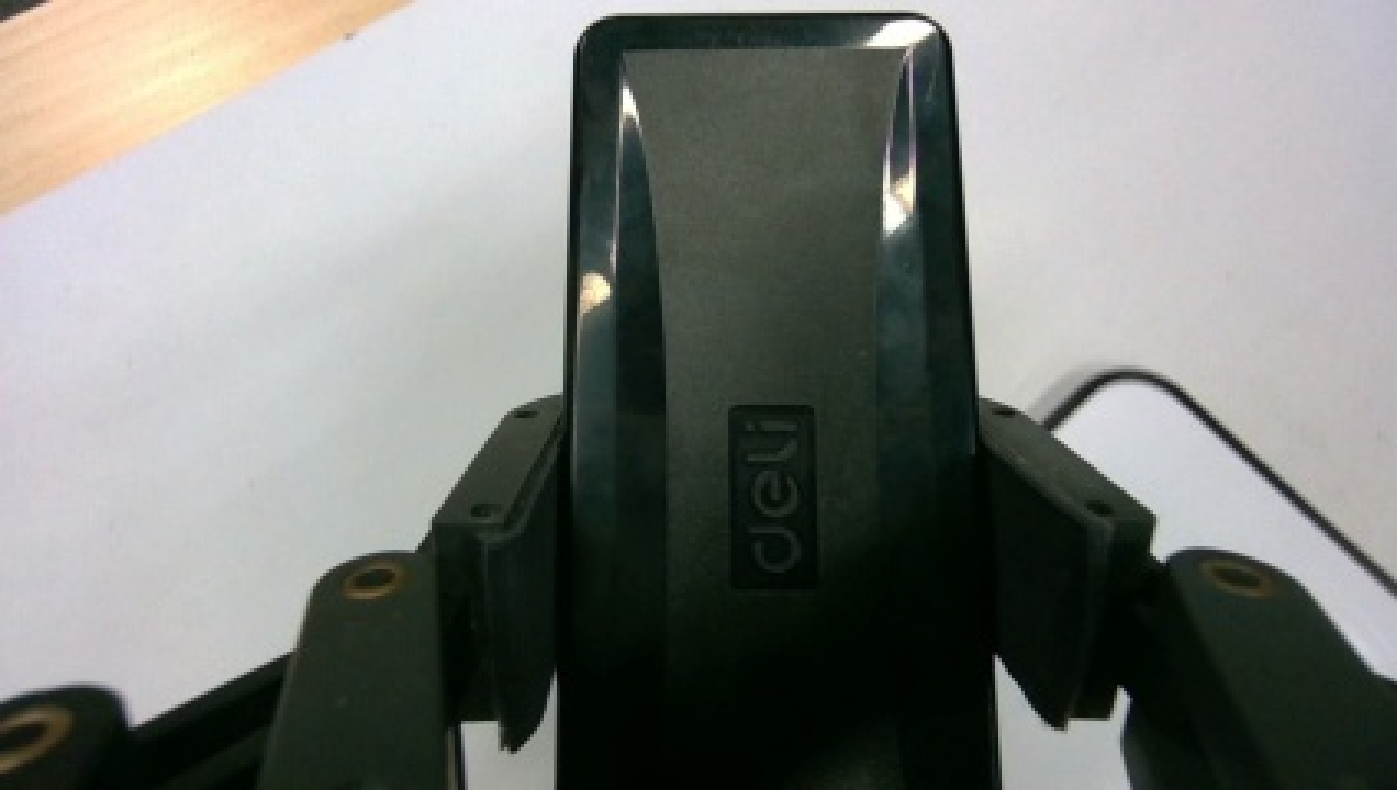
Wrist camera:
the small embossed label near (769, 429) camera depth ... 8 cm
